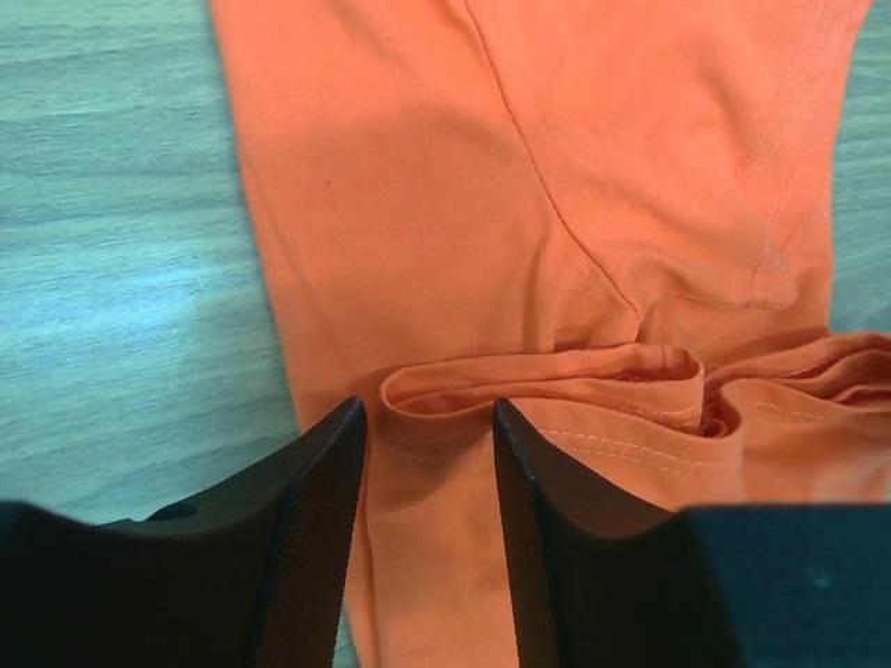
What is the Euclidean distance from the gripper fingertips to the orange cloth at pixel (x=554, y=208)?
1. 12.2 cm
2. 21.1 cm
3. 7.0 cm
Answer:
3
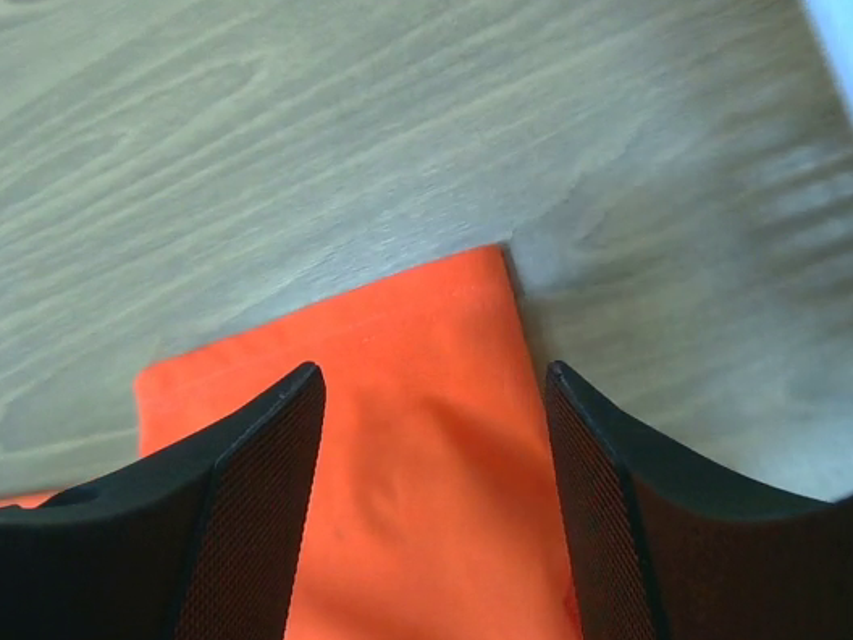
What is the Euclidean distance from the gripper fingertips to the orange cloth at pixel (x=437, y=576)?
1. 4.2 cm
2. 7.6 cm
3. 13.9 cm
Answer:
2
